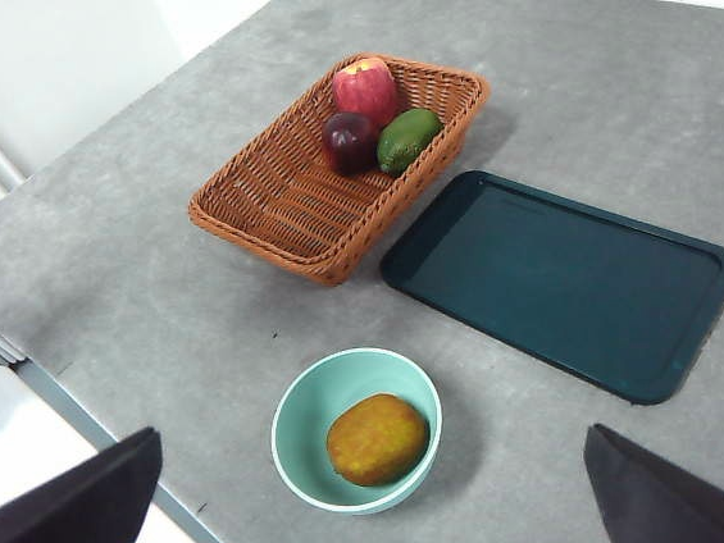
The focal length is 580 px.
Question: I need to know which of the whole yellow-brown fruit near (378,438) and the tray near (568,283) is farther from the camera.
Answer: The tray

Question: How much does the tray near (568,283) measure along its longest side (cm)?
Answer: 26.9 cm

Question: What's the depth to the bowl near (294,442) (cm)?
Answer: 41.3 cm

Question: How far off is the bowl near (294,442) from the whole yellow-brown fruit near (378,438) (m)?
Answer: 0.064 m

